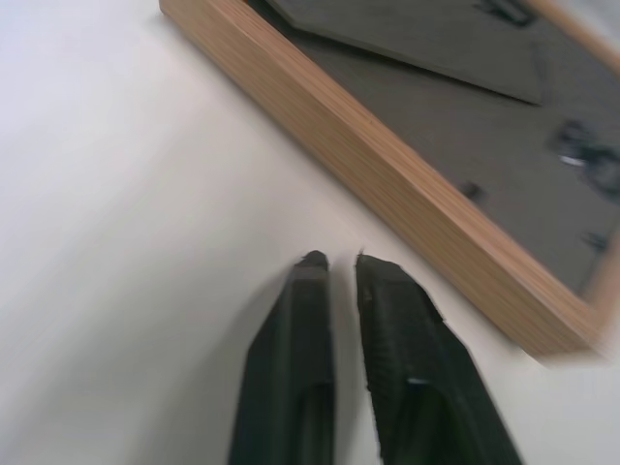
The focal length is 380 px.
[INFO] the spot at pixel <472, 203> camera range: 10cm
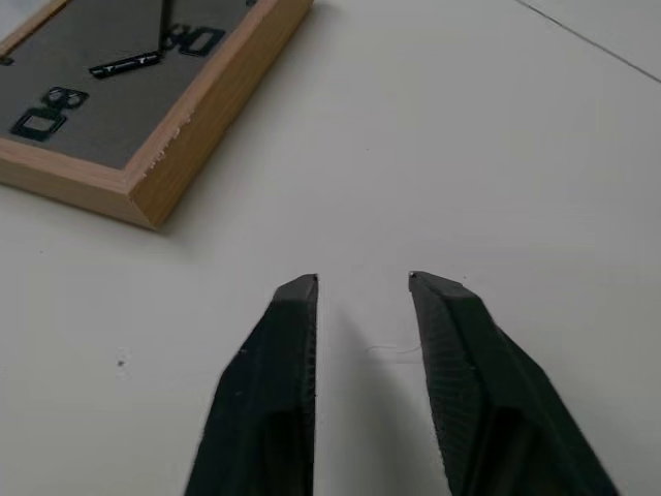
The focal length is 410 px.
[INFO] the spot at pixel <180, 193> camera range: 15cm
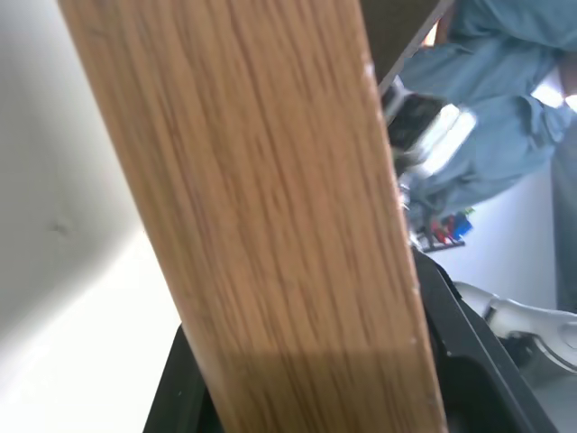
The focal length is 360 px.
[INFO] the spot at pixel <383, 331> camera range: 6cm
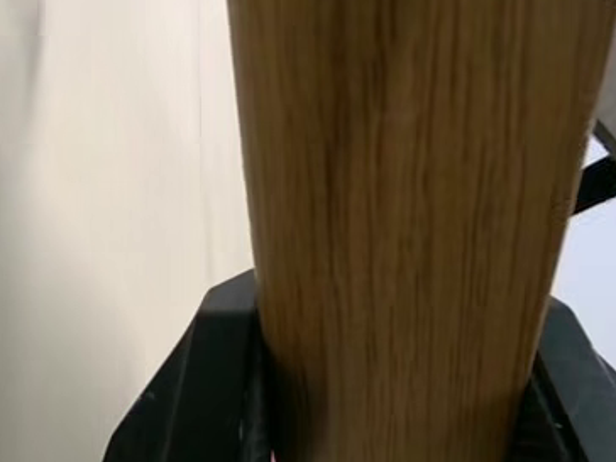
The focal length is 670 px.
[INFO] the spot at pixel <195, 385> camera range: 7cm
